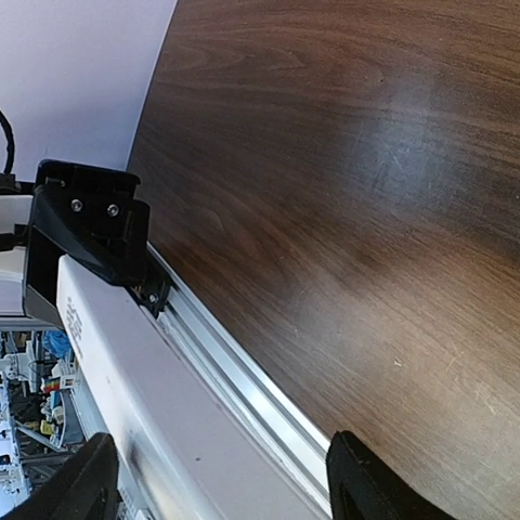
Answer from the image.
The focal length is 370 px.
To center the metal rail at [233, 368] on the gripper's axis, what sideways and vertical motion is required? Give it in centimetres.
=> Right 1.5 centimetres, then down 16.2 centimetres
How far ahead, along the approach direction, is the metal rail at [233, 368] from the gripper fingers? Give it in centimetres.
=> About 22.5 centimetres
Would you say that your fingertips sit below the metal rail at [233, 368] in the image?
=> Yes
